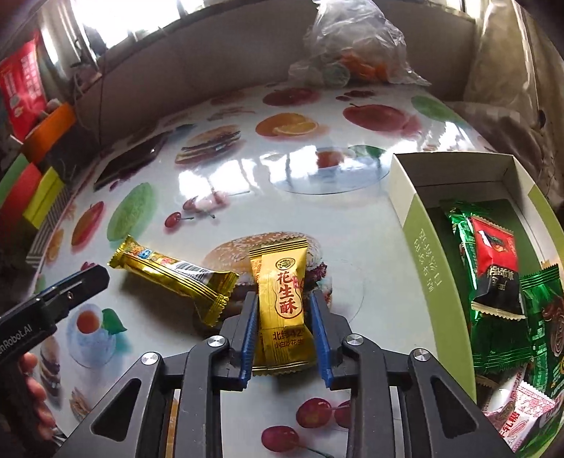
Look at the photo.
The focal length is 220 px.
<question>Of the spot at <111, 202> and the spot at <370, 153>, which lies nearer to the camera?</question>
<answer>The spot at <370, 153></answer>
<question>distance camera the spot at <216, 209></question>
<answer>18.9 cm</answer>
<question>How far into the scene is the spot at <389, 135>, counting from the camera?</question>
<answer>21.0 cm</answer>
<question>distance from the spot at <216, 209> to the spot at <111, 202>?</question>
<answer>20.3 cm</answer>
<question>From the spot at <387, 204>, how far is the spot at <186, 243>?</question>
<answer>16.4 cm</answer>
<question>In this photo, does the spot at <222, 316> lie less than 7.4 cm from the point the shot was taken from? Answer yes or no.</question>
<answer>No</answer>
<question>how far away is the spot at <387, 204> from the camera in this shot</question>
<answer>15.6 cm</answer>
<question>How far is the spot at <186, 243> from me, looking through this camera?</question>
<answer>17.3 cm</answer>
